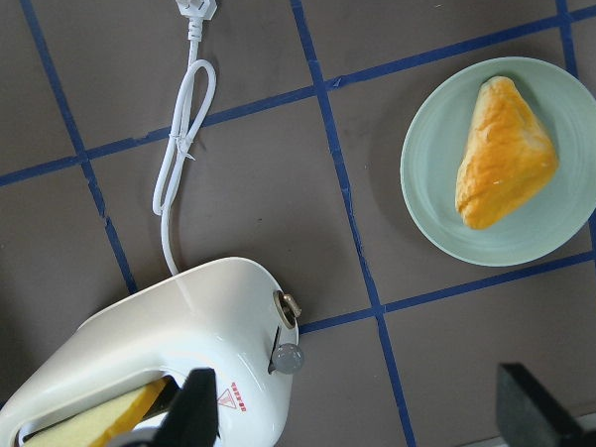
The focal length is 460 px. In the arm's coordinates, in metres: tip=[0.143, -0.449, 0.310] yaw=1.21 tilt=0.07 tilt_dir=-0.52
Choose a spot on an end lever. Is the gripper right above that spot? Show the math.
End lever: at (287, 358)
Where the gripper would land: (334, 216)
Gap right in the image ~ -0.041 m
Gap up in the image ~ -0.084 m
Image right, in the arm's axes = (cos(yaw), sin(yaw)) = (cos(1.21), sin(1.21)) = (0.353, 0.936)
Image up, in the arm's axes = (-sin(yaw), cos(yaw)) = (-0.936, 0.353)
Move = gap right * image right + gap up * image up = -0.041 * (0.353, 0.936) + (-0.084) * (-0.936, 0.353) = (0.064, -0.068) m
Target = tip + move = (0.143, -0.449) + (0.064, -0.068) = (0.207, -0.517) m
Distance to move = sqrt(0.064**2 + (-0.068)**2) = 0.093 m
Lined up (within 0.02 m)? 0.093 >= 0.02, so no
